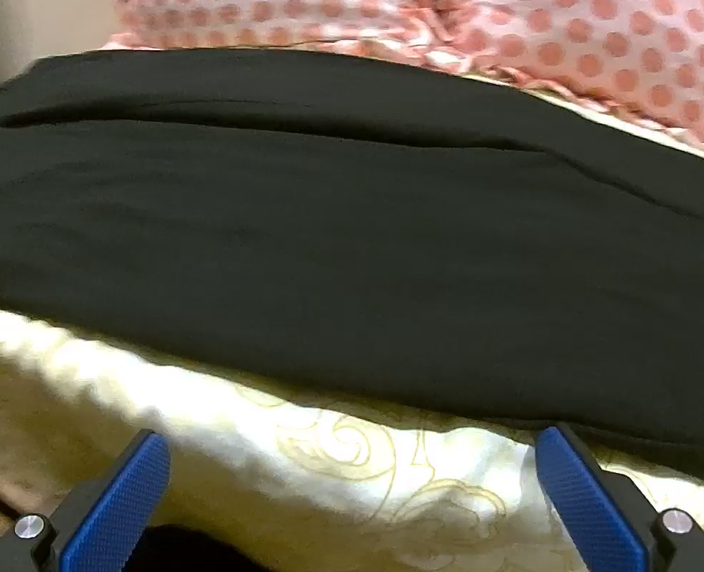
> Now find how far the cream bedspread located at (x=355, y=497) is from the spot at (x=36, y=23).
About 110.2 cm
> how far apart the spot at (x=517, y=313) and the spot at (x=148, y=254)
About 13.3 cm
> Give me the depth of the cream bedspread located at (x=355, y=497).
About 10.4 cm
